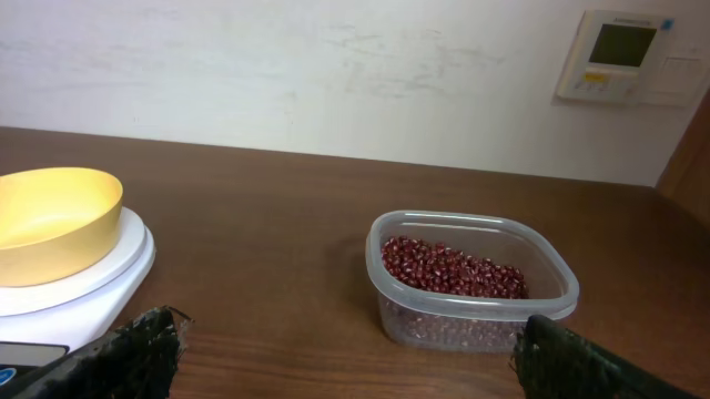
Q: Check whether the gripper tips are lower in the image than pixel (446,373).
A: no
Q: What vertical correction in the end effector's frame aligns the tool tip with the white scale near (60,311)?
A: 115 mm down
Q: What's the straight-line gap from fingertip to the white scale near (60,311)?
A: 280 mm
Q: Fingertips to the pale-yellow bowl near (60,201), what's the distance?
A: 358 mm
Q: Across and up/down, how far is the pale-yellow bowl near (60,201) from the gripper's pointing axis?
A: 271 mm to the left and 67 mm down
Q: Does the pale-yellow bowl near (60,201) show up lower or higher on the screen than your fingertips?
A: higher
